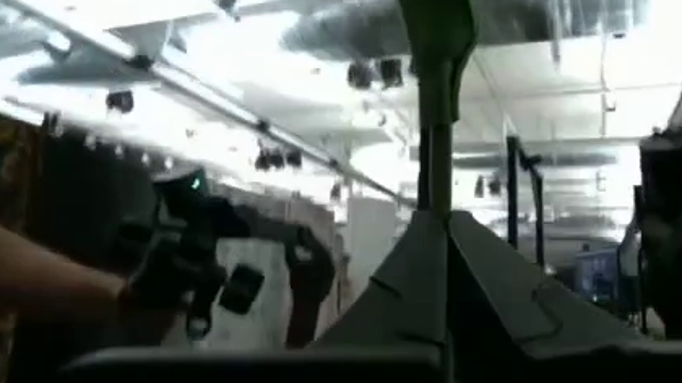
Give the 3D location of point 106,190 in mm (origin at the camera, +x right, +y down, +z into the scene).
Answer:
(-1057, -9, 2476)

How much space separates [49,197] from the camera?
220.9 centimetres

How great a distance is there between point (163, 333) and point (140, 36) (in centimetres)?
322.9

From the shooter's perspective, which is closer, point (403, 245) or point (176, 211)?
point (403, 245)

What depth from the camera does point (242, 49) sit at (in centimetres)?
361.5

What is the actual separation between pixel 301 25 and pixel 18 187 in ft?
6.000

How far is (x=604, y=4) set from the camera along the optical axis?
8.630ft

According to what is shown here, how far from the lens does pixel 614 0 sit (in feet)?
8.555

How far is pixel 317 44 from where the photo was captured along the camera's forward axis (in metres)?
3.446

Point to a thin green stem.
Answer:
[434, 145]

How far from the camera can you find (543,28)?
2.910 meters

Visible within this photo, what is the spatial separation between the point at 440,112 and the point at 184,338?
70.4 centimetres

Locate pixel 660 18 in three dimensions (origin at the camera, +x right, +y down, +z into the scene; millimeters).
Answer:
(1750, -943, 2692)

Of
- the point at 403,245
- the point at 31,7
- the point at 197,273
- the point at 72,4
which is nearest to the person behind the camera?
the point at 403,245

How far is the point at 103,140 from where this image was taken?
8.126ft

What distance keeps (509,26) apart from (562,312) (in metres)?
3.185

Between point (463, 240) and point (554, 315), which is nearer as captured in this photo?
point (554, 315)

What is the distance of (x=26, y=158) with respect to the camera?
6.958 feet
